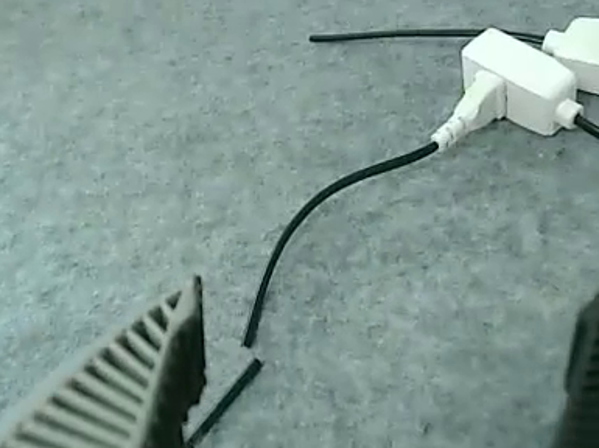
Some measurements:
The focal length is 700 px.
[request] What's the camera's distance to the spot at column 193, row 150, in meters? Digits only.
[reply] 0.360
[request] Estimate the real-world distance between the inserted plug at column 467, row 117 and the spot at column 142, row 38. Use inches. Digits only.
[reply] 9.2
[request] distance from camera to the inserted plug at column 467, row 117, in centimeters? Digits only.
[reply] 30.1
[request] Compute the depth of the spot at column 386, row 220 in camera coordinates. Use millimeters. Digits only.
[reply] 301
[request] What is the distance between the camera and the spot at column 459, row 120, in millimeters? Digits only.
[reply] 301
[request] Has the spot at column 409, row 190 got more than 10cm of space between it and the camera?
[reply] yes
